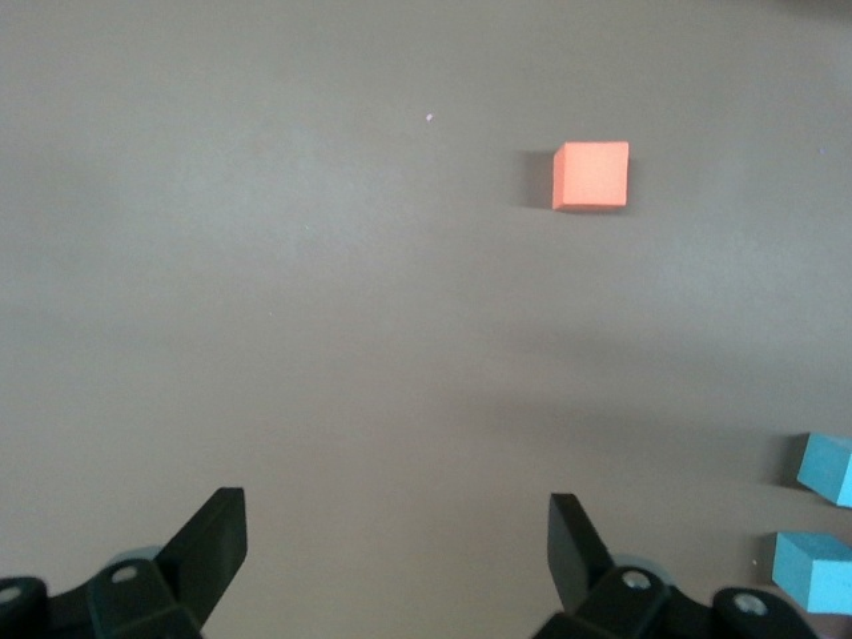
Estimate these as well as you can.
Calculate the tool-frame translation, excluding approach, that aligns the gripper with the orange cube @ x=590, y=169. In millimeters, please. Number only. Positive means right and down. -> (167, -184)
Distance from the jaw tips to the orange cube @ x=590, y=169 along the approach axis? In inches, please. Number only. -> 14.1
